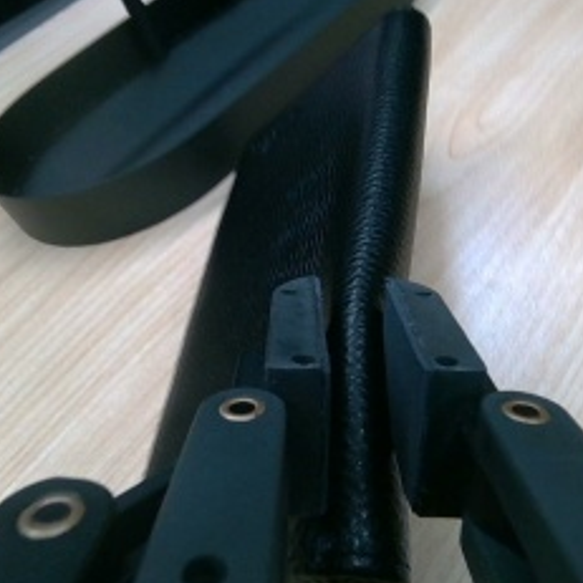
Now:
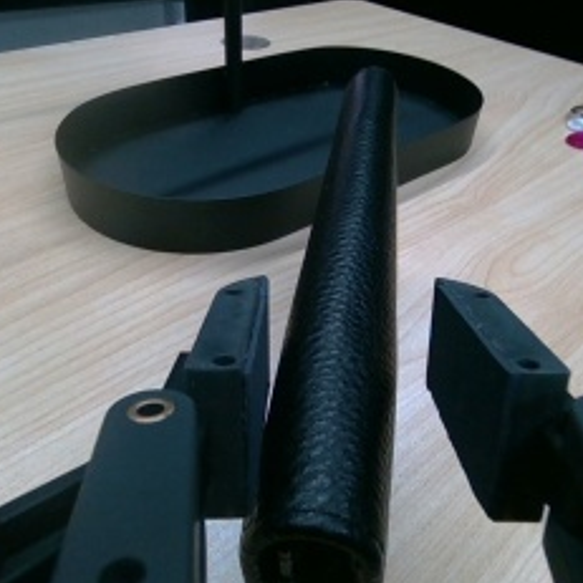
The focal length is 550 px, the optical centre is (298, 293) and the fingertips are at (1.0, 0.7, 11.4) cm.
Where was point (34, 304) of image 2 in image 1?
out of view
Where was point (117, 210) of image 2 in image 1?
[60, 215]
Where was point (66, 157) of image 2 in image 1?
out of view
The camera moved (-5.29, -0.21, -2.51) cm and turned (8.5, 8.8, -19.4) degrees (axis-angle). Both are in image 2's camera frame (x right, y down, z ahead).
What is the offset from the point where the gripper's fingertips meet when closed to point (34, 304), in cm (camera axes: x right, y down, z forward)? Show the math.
In image 1: out of view, so can't triangulate
Depth: about 23.4 cm
Right of the camera = (x - centre x) * depth / focal length = (34 - 298) * 23.4 / 550 = -11.2 cm
Down from the camera = (y - centre y) * depth / focal length = (304 - 293) * 23.4 / 550 = 0.5 cm
Offset = (right, down, depth) - fingertips = (-11.2, 0.5, 23.4) - (1.0, 0.7, 11.4) = (-12.2, -0.2, 12.0) cm
Is that point where the fingertips would close? no
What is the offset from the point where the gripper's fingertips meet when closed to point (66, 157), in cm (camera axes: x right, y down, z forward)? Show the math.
In image 1: out of view, so can't triangulate
Depth: about 29.2 cm
Right of the camera = (x - centre x) * depth / focal length = (66 - 298) * 29.2 / 550 = -12.3 cm
Down from the camera = (y - centre y) * depth / focal length = (157 - 293) * 29.2 / 550 = -7.2 cm
Offset = (right, down, depth) - fingertips = (-12.3, -7.2, 29.2) - (1.0, 0.7, 11.4) = (-13.3, -7.9, 17.8) cm
Is that point where the fingertips would close? no
